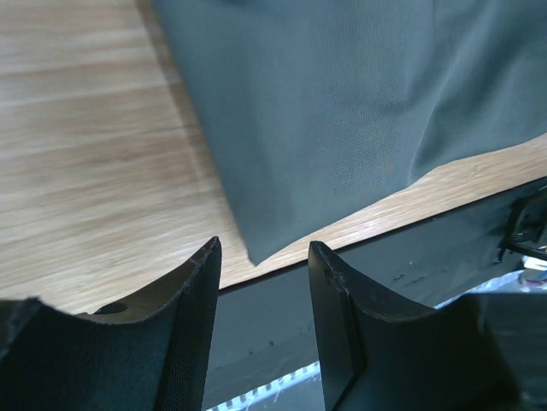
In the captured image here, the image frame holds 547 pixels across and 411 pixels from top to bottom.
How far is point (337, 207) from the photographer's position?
0.190 m

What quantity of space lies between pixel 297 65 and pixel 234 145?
0.043m

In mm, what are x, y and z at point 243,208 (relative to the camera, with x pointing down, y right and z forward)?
(1, -16, 171)

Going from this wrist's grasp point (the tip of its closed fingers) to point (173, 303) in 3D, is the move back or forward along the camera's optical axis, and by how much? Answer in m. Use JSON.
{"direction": "back", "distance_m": 0.070}

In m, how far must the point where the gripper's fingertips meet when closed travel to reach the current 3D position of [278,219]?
0.032

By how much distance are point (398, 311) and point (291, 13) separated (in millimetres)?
118

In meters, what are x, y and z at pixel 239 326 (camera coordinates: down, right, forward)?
(0.076, -0.022, 0.215)

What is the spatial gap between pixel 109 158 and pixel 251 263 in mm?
96

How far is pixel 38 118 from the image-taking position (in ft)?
0.394

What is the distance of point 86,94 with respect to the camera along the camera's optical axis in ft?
0.402

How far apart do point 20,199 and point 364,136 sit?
156 millimetres

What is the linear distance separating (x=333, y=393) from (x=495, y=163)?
23.2 centimetres

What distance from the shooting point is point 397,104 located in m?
0.171

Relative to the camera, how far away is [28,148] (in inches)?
4.84

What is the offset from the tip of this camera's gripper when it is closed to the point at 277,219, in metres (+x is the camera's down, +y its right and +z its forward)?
(-0.012, 0.005, 0.030)

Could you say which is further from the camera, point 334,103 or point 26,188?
point 334,103

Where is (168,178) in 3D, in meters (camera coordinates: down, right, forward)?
(-0.013, -0.048, 0.151)

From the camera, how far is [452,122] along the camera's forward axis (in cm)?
20.0

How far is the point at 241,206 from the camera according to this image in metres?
0.170

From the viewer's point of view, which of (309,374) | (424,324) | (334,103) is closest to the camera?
(424,324)

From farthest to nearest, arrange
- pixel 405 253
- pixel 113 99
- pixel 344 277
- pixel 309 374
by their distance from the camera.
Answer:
pixel 309 374
pixel 405 253
pixel 113 99
pixel 344 277

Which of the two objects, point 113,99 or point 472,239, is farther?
point 472,239

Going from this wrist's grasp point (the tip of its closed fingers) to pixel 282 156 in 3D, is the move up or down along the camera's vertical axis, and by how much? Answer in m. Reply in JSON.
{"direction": "up", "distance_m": 0.042}

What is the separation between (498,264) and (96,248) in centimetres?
35.5

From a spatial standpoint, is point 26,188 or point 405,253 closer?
point 26,188

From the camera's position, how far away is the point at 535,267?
346 mm

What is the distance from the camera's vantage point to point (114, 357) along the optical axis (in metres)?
0.050
